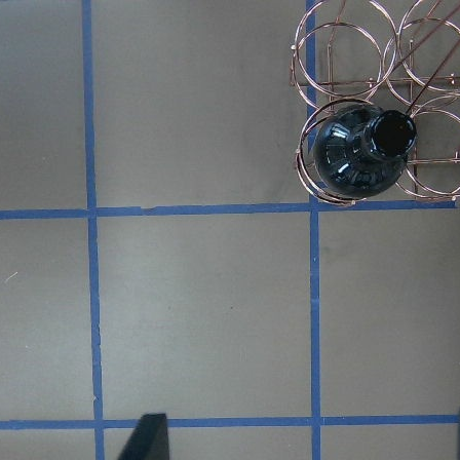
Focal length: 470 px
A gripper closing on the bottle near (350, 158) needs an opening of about 69 millimetres.
